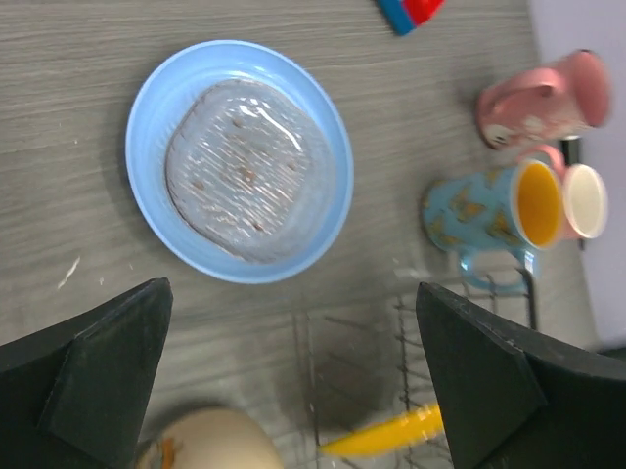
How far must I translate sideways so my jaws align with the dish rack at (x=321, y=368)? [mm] Right: 24 millimeters
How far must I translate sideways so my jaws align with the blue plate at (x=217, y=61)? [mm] Left: 63 millimeters
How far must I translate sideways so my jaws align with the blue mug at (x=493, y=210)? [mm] Right: 187 millimeters
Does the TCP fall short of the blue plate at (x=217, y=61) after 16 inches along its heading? No
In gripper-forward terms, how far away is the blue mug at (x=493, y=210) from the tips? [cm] 19.1 centimeters
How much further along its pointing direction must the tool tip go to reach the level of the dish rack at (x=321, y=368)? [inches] 3.1 inches
